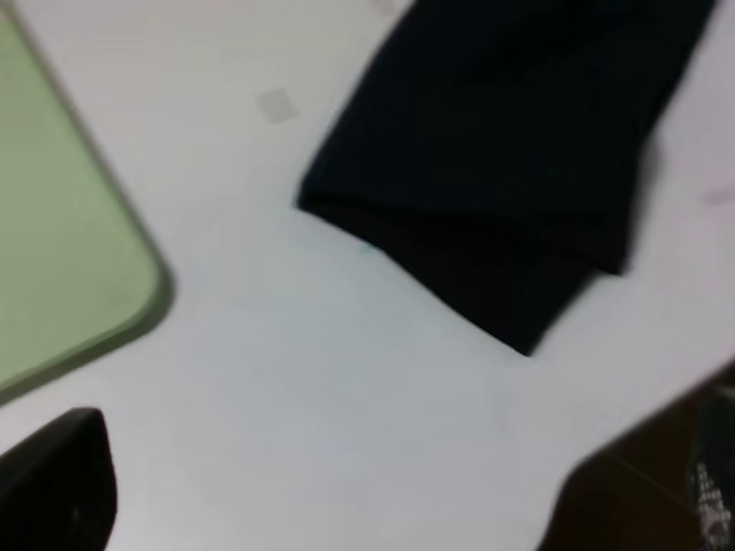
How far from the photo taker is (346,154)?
17.34 inches

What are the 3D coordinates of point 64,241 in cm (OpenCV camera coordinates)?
(-18.4, -1.8, 43.0)

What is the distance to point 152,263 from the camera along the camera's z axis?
1.387 feet

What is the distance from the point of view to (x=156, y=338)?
39.8cm

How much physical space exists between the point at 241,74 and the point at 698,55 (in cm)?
32.5

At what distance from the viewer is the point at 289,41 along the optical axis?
519 millimetres

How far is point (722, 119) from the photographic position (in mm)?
470

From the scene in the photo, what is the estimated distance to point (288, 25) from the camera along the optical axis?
0.527 meters

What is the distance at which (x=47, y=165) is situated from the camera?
46.0 centimetres

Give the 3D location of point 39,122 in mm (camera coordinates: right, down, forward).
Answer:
(-222, -102, 480)

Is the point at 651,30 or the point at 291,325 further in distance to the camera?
the point at 651,30

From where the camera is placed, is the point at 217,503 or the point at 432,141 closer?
the point at 217,503

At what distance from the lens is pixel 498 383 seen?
1.247 feet

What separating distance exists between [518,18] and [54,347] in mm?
359

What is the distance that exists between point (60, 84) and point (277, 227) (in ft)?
0.665

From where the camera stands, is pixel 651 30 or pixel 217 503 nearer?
pixel 217 503

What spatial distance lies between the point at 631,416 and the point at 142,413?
25.8cm

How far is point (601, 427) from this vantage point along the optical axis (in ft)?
1.201

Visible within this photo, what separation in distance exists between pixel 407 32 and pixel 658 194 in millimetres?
199

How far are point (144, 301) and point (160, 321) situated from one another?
0.016m

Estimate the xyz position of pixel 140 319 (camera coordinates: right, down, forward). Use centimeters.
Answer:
(-13.0, 2.8, 40.3)
